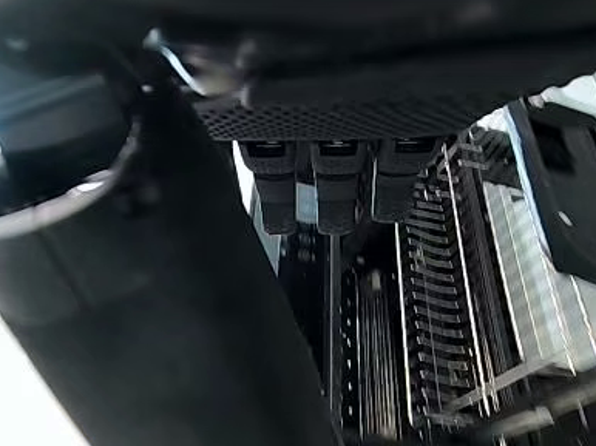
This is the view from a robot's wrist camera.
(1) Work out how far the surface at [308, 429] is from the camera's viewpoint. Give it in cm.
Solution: Roughly 6.4 cm from the viewpoint.
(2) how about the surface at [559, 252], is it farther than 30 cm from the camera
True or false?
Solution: False
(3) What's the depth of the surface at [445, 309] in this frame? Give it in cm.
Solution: It's roughly 59.8 cm from the lens.
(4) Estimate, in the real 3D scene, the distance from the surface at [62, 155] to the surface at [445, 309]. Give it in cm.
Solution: I get 59.9 cm.
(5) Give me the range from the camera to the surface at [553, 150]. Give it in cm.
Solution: Roughly 28.0 cm.
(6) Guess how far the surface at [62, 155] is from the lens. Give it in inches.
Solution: 2.1 in, roughly.
